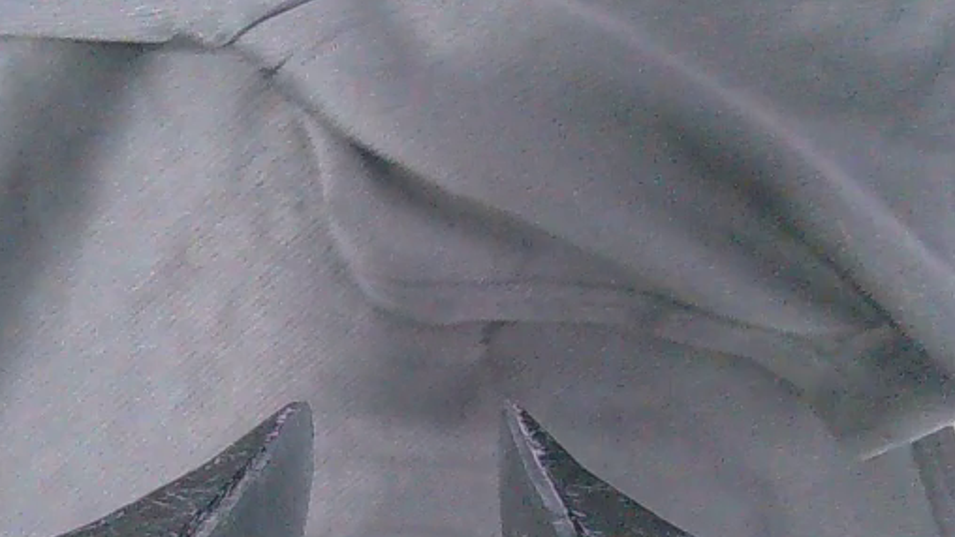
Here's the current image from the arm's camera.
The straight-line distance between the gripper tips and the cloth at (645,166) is 82 millimeters.
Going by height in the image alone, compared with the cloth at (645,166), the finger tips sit lower.
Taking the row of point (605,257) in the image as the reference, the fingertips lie below it.
